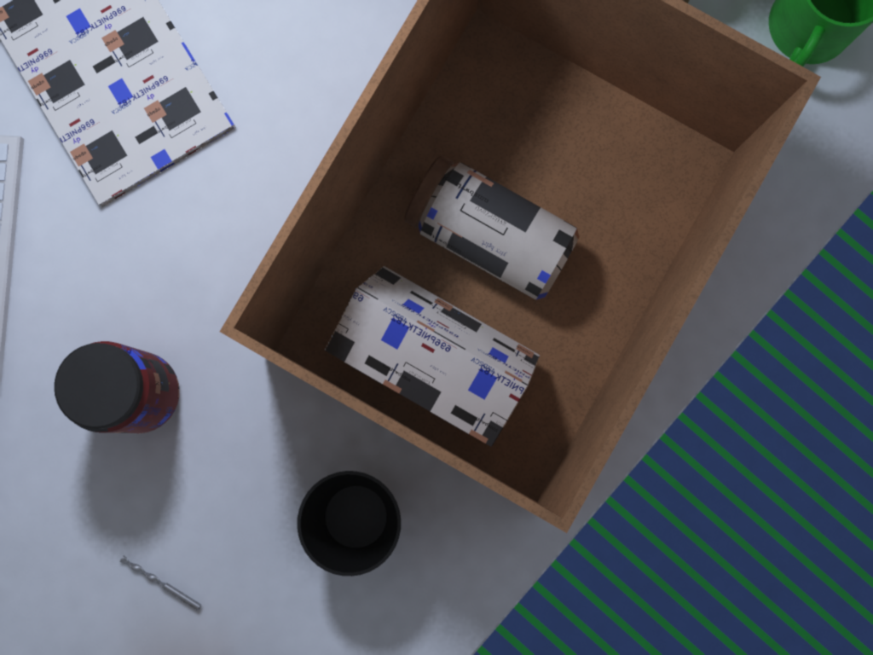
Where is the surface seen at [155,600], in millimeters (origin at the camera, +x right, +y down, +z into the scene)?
(-260, 253, 1046)

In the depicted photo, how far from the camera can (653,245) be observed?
3.527 feet

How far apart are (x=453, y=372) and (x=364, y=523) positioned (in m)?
0.188

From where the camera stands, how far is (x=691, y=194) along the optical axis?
1080 millimetres

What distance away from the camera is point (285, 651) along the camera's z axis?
104.1 cm

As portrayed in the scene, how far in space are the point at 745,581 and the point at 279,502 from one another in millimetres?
986

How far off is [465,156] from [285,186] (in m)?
0.175

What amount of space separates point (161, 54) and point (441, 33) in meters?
0.284

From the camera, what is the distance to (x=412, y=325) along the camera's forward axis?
0.956 meters

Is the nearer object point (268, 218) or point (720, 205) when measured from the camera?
point (720, 205)

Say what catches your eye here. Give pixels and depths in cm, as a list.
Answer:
- cup (349,523): 104.9 cm

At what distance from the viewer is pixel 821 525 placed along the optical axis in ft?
5.845

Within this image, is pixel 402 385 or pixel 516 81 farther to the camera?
pixel 516 81

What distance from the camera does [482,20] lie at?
3.600 ft

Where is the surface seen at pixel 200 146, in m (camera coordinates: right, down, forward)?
(-0.227, -0.175, 1.087)

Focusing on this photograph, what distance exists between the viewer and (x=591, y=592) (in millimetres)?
1772

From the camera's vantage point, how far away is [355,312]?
96.3 centimetres
